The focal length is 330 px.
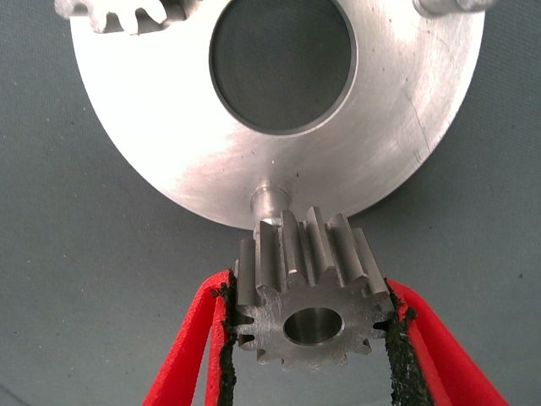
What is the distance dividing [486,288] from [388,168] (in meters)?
0.106

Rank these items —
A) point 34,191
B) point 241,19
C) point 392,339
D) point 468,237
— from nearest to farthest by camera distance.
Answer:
1. point 392,339
2. point 241,19
3. point 34,191
4. point 468,237

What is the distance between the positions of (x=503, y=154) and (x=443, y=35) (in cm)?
6.4

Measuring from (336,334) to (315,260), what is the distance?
0.074ft

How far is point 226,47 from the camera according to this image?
11.4cm

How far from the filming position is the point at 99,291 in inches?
6.49

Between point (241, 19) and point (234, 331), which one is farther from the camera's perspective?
point (241, 19)

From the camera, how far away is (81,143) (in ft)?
0.417

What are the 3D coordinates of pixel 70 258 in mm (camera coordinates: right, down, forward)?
(-97, 25, 154)

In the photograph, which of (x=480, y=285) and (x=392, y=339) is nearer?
(x=392, y=339)

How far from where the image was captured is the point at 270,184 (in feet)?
0.447

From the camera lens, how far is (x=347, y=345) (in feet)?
0.285

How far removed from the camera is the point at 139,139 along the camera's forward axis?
0.124m

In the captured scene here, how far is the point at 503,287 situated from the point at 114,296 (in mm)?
212

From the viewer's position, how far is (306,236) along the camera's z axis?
0.085 m

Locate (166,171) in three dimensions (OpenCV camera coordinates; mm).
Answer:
(-44, -14, 131)

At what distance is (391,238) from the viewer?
0.161 metres

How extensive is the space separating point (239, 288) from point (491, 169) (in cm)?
13.0

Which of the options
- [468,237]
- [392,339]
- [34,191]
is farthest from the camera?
[468,237]

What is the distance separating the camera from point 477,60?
0.123m

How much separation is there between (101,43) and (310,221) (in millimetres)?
91

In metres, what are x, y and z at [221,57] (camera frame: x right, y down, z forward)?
(-0.019, -0.052, 0.116)
